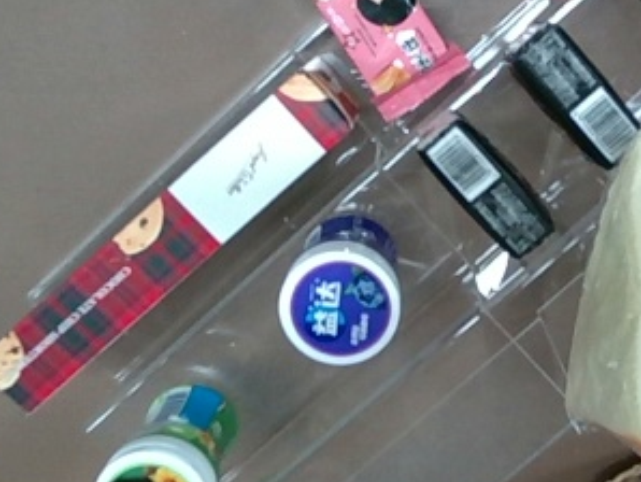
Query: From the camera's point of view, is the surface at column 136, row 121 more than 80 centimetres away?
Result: nope
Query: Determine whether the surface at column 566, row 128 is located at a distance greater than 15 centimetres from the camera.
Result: yep
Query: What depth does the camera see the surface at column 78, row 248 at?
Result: approx. 57.6 centimetres
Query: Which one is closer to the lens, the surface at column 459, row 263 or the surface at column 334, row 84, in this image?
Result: the surface at column 334, row 84
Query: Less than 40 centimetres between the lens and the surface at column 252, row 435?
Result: nope
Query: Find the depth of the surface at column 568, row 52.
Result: approx. 36.9 centimetres
